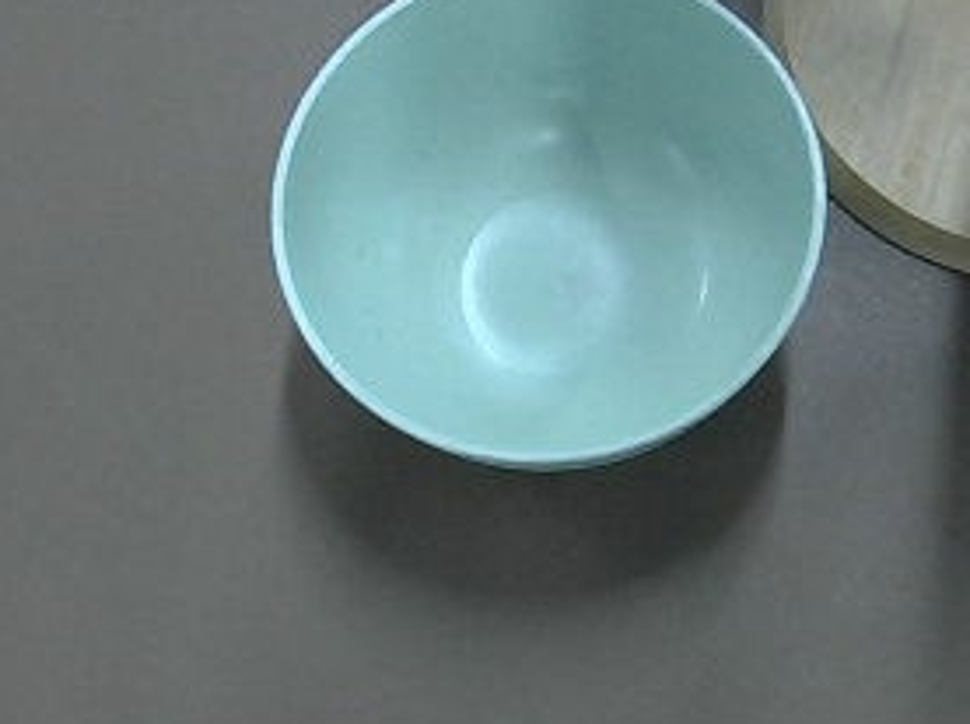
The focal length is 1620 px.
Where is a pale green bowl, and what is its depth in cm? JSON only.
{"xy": [544, 201], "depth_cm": 43.6}
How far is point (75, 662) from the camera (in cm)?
42.4
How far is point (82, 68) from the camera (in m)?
0.470
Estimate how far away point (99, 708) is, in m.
0.421
